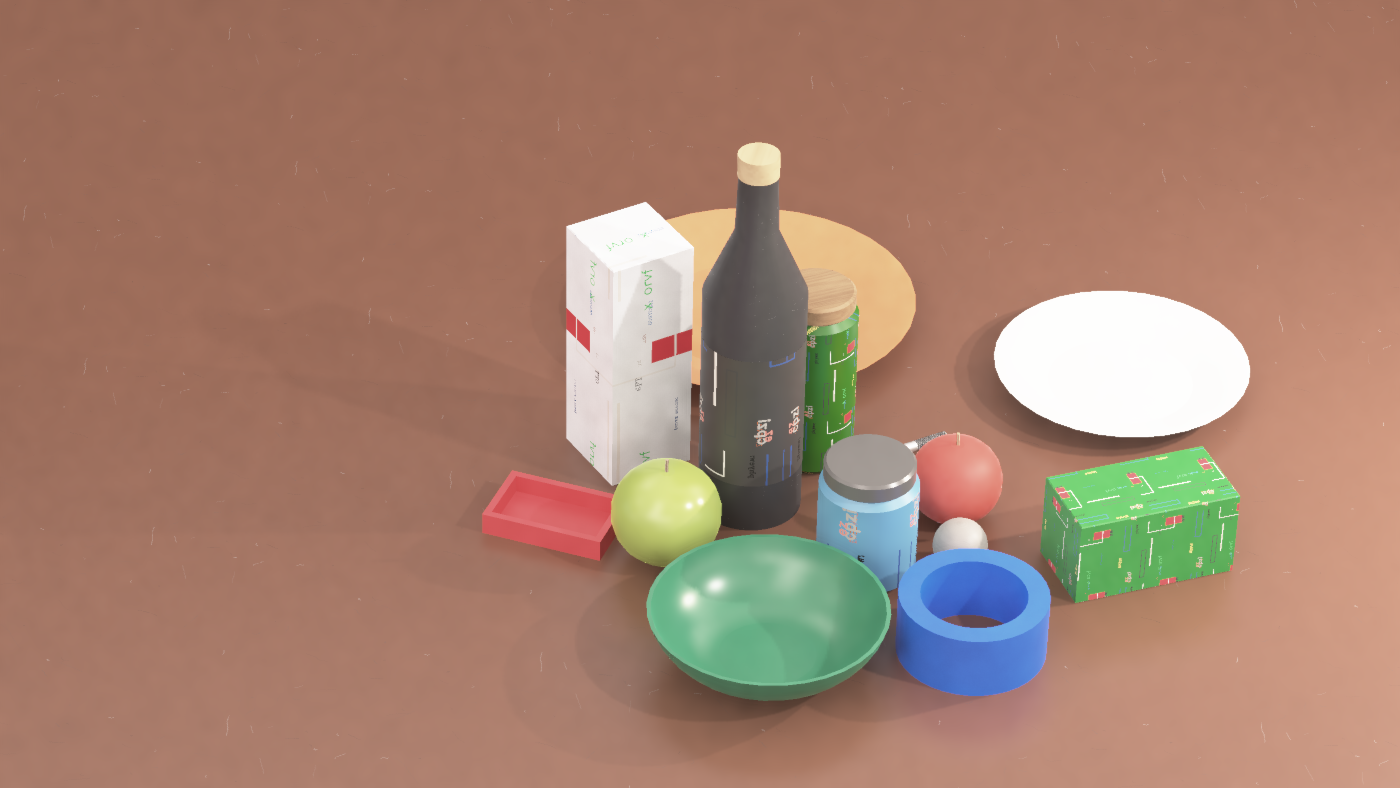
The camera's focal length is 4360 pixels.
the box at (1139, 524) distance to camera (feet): 10
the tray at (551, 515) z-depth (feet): 10
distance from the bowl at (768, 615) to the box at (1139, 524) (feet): 1
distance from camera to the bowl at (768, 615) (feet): 10
